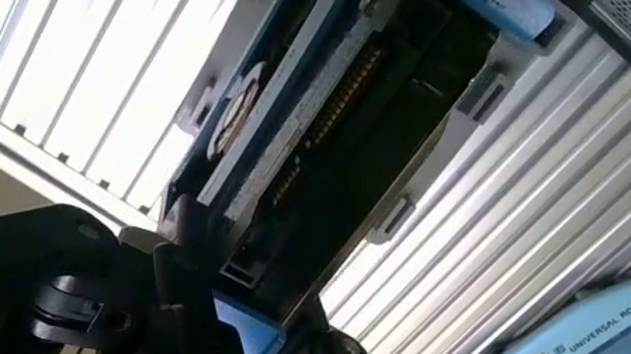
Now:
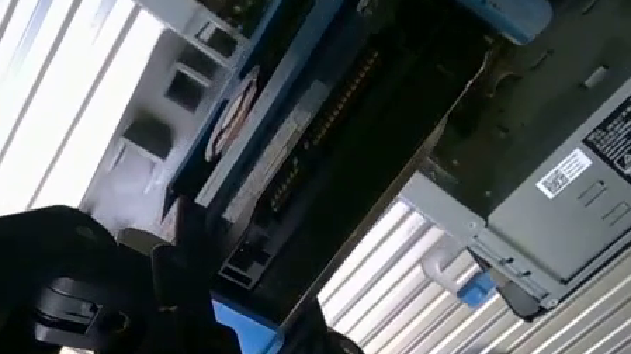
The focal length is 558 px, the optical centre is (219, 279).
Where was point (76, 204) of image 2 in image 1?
[199, 69]
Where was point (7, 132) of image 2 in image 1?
out of view
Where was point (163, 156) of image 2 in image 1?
out of view
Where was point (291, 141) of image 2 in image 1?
moved
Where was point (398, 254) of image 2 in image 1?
[565, 128]
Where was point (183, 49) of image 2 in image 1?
out of view
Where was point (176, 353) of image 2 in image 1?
on the gripper
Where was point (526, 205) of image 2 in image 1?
out of view
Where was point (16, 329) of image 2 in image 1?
on the gripper
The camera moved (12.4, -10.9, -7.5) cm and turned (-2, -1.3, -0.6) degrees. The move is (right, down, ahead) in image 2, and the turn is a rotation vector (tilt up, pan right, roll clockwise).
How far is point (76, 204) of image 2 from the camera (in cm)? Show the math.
Same point in image 1: (199, 69)
Lens distortion: small
Corrected for the turn = (199, 69) rotated by (2, 1.3, 0.6) degrees = (214, 46)
Parallax in y = 46 − 204 = -158 px
Pixels from centre = 46 − 279 = -233 px
Depth = (focal length × move down − pixels from centre × move ahead) ÷ parallax = (558 × (-10.9) − (-233) × (-7.5)) ÷ (-158) = (-6082.2 − 1747.5) ÷ (-158) = -7829.7 ÷ (-158) = 49.6 cm
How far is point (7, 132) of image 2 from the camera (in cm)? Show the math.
Same point in image 1: out of view, so can't triangulate
Estimated depth ≈ 46.7 cm
